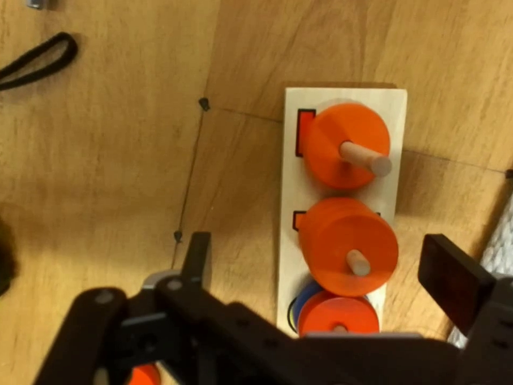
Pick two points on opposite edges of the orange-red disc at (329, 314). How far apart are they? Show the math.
Real span ≈ 3.4 cm
Edge pixels: (300, 316), (376, 313)
Span in the image = √((376 − 300)² + (316 − 313)²) = 76 px
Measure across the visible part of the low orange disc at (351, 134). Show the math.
Real span ≈ 3.7 cm
Edge pixels: (322, 182), (368, 108)
Span in the image = √((368 − 322)² + (182 − 108)²) = 87 px
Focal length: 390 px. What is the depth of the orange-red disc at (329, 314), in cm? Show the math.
Depth = focal length × real span ÷ span in the image = 390 × 3.4 ÷ 76 = 17.4 cm
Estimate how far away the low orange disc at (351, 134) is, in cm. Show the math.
Depth = focal length × real span ÷ span in the image = 390 × 3.7 ÷ 87 = 16.6 cm
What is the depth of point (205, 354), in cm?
9.5
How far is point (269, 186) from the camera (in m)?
0.194
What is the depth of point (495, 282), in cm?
12.0
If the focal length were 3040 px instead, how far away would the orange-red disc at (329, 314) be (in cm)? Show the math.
Depth = focal length × real span ÷ span in the image = 3040 × 3.4 ÷ 76 = 136.0 cm
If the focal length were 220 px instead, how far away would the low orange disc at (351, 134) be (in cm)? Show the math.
Depth = focal length × real span ÷ span in the image = 220 × 3.7 ÷ 87 = 9.4 cm
